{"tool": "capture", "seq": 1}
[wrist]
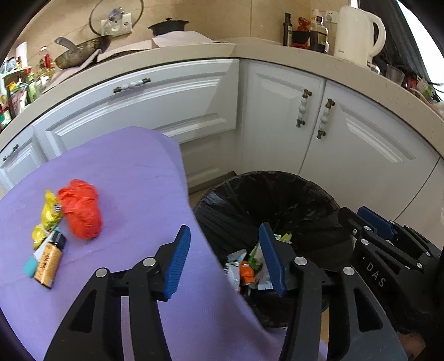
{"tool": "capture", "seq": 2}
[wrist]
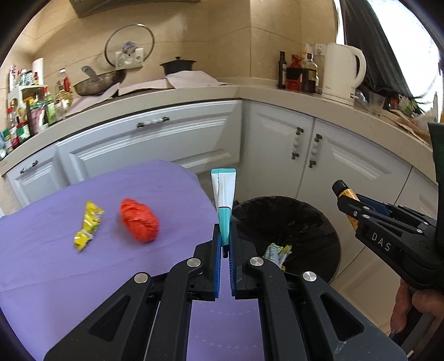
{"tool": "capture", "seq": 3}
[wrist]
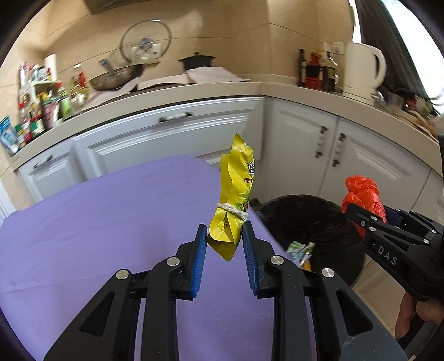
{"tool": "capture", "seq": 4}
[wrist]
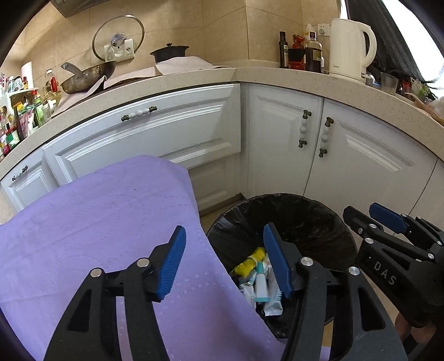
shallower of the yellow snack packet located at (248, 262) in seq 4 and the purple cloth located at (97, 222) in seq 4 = purple cloth
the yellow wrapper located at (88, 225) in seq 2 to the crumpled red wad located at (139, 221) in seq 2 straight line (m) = 0.111
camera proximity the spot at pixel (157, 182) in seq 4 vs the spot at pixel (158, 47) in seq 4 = spot at pixel (157, 182) in seq 4
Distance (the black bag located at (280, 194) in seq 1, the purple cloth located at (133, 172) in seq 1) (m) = 0.275
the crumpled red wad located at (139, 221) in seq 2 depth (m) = 0.199
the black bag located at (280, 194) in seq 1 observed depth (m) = 0.338
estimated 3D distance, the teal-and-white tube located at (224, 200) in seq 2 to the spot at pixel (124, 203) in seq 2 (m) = 0.172
